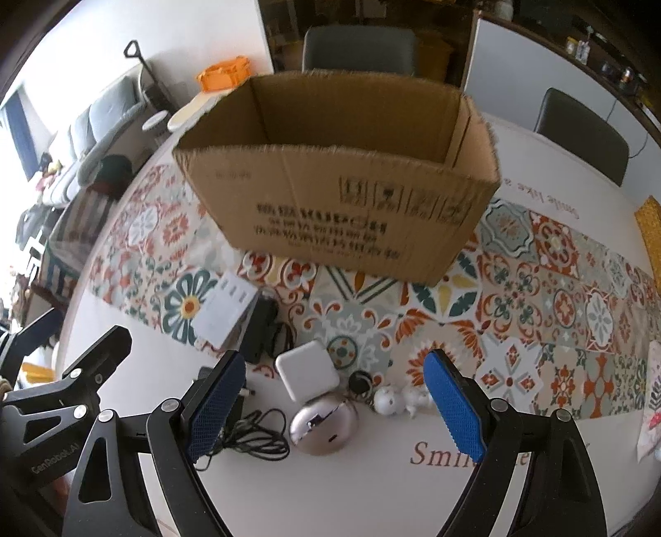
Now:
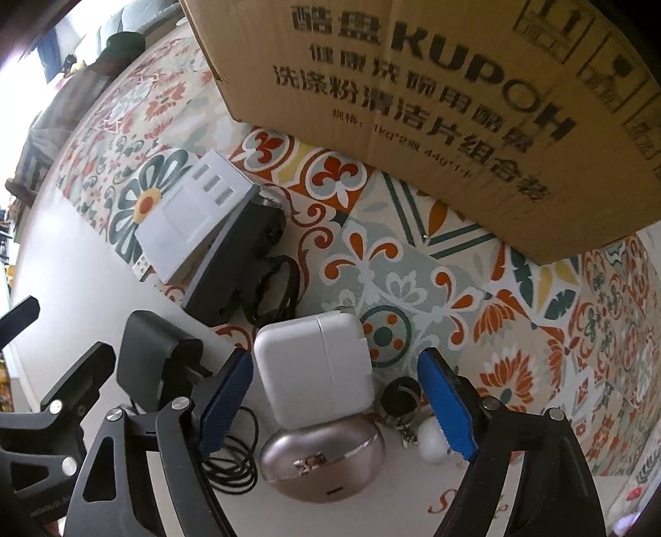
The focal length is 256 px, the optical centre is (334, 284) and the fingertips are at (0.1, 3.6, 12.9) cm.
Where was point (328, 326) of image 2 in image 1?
[307, 347]
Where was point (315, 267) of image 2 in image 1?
[298, 325]
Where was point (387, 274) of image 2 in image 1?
[337, 319]
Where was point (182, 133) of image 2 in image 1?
[199, 256]
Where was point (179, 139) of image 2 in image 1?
[199, 261]
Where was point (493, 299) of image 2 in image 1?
[405, 316]
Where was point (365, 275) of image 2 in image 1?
[325, 323]
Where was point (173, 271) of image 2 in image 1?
[222, 342]
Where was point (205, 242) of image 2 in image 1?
[238, 324]
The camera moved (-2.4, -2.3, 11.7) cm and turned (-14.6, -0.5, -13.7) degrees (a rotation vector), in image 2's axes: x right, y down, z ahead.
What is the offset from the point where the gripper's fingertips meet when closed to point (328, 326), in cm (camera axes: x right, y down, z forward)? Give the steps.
Match in image 1: (307, 347)
Lens distortion: too large to triangulate
Depth by eye ≈ 9.6 cm
Right of the camera = (x - centre x) · depth / focal length = (328 - 334) · 9.6 / 256 = -0.2 cm
Down from the camera = (y - centre y) · depth / focal length = (326 - 284) · 9.6 / 256 = 1.6 cm
Offset = (right, down, depth) - fingertips = (-0.2, 1.6, 9.6) - (0.1, 3.6, 12.9) = (-0.3, -2.0, -3.3) cm
Would the fingertips close on that exact spot? no
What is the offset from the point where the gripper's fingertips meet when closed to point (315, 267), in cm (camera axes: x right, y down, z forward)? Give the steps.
Match in image 1: (298, 325)
Lens distortion: small
With the camera's turn undone = (298, 325) rotated by (14.6, 0.5, 13.7) degrees = (300, 251)
Parallax in y = 251 - 267 = -16 px
Pixels from centre = 251 - 284 = -33 px
Depth = (focal length · move down - pixels from centre · move ahead) / parallax = (256 · (-2.3) - (-33) · 11.7) / (-16) = (-588.8 - (-386.1)) / (-16) = -202.7 / (-16) = 12.7 cm
Right of the camera = (x - centre x) · depth / focal length = (315 - 334) · 12.7 / 256 = -0.9 cm
Down from the camera = (y - centre y) · depth / focal length = (267 - 284) · 12.7 / 256 = -0.8 cm
Offset = (right, down, depth) - fingertips = (-0.9, -0.8, 12.7) - (0.1, 3.6, 12.9) = (-1.0, -4.4, -0.2) cm
Would the fingertips close on that exact spot? no
